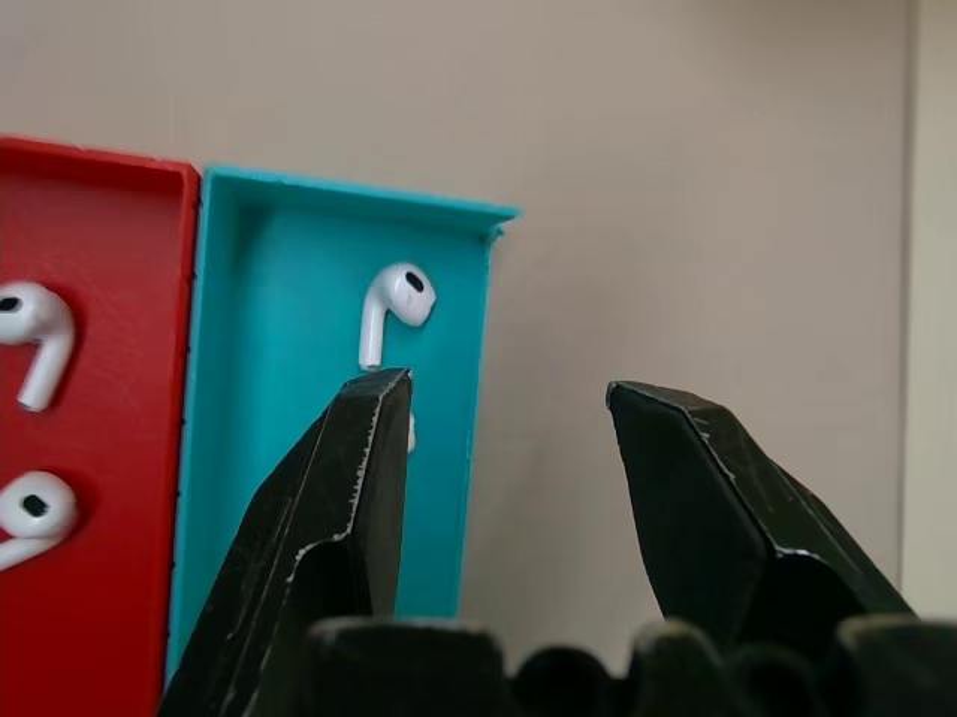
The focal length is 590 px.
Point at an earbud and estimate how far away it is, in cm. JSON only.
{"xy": [35, 314], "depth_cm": 14.0}
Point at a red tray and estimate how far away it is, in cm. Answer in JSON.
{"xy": [94, 223], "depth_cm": 15.0}
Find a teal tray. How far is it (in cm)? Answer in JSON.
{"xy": [293, 247], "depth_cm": 16.3}
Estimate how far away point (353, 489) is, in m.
0.07
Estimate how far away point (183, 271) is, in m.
0.15
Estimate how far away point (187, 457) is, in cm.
13.4
